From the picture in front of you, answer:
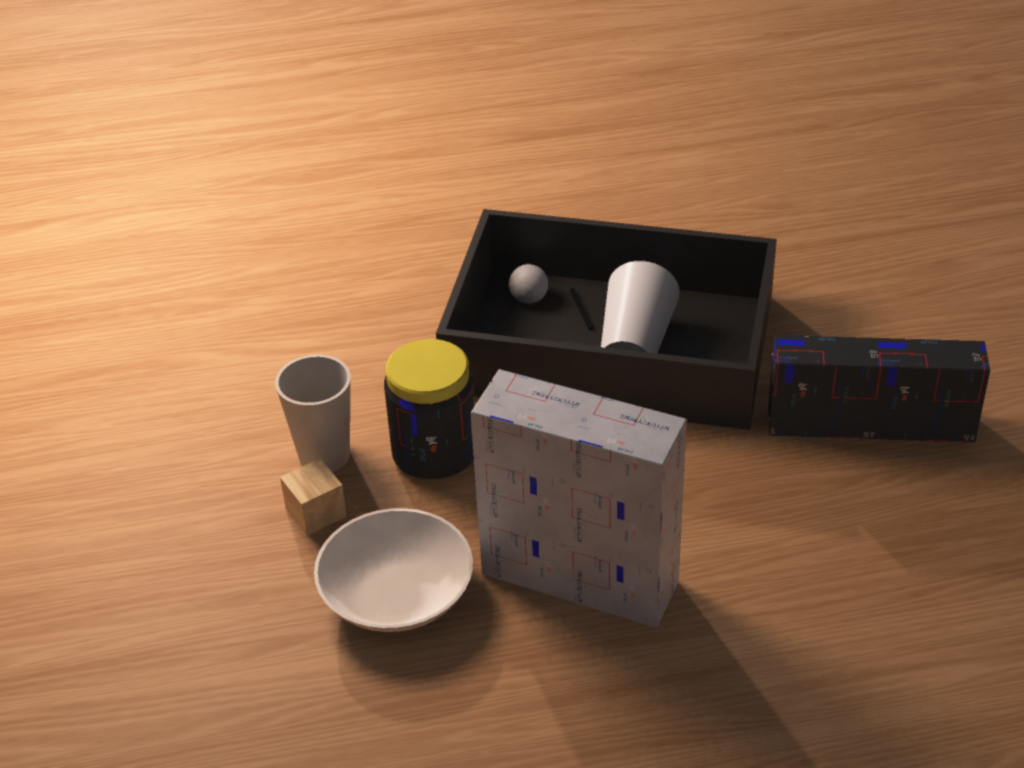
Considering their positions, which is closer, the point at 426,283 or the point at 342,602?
the point at 342,602

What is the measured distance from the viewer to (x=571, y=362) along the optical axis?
1.57 m

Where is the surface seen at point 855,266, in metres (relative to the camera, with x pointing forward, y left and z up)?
(1.761, -0.359, 0.123)

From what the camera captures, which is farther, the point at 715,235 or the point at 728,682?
the point at 715,235

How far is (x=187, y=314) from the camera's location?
1.74 metres

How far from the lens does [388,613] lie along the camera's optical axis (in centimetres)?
142.8

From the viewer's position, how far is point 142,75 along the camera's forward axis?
208.8 cm

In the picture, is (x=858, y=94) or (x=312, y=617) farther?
(x=858, y=94)

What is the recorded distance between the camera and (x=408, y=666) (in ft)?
4.56

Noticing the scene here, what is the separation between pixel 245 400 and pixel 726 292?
1.636ft

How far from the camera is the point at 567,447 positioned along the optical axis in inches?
51.68

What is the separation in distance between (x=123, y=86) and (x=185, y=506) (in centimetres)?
74.0

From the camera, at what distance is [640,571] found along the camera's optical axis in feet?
4.50

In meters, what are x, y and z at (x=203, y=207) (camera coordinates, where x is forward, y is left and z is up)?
(1.878, 0.344, 0.197)

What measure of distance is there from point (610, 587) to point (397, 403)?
0.836ft

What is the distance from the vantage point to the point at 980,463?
5.057 feet

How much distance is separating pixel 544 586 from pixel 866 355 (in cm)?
36.3
